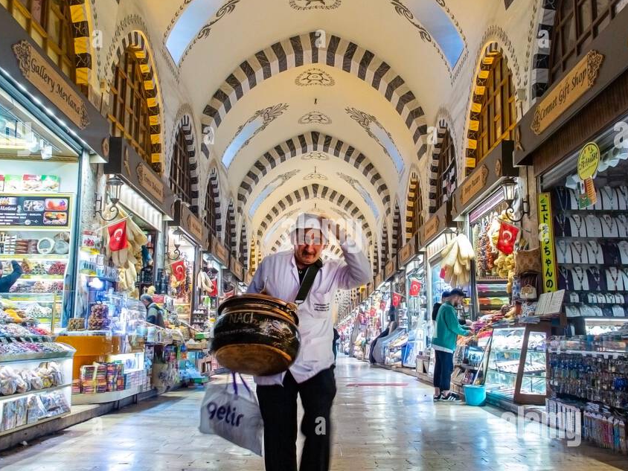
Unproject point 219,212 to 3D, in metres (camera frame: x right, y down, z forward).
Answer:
(-2.71, -0.64, 16.00)

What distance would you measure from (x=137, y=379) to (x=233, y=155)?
36.4 ft

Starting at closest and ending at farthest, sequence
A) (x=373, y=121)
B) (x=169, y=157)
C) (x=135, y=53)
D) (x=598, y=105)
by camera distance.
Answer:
1. (x=598, y=105)
2. (x=135, y=53)
3. (x=169, y=157)
4. (x=373, y=121)

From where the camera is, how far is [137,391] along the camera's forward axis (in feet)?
21.7

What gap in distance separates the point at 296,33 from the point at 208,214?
5329 millimetres

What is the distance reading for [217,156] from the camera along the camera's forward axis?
15.2 metres

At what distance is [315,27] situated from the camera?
12.9m

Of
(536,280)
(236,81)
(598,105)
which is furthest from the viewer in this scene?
(236,81)

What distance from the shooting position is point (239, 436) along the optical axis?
2.25 metres

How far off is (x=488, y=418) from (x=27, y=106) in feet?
17.5

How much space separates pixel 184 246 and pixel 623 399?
9.82 meters

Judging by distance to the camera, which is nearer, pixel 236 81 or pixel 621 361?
pixel 621 361

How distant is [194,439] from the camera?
4289 millimetres

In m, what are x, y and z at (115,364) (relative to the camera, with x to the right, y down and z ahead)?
(-2.14, 1.39, 5.97)

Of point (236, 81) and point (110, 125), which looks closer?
point (110, 125)

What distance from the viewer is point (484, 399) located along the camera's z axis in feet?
21.5

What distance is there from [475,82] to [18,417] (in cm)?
788

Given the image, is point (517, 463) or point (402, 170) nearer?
point (517, 463)

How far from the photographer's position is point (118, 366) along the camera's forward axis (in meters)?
6.01

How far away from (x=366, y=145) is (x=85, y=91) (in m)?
12.6

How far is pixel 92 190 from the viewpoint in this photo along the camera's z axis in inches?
269

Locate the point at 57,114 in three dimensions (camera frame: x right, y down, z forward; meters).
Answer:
(-2.52, -1.19, 5.59)

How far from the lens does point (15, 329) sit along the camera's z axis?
4.22 meters
